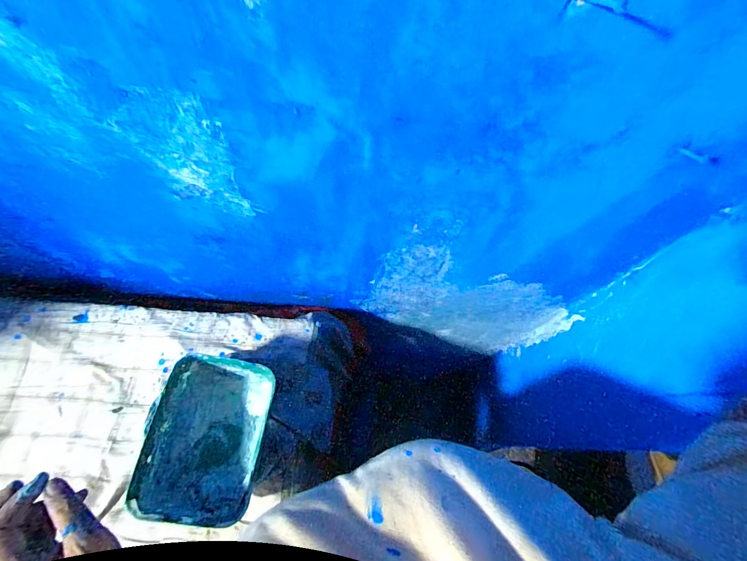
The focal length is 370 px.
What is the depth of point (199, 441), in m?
0.473
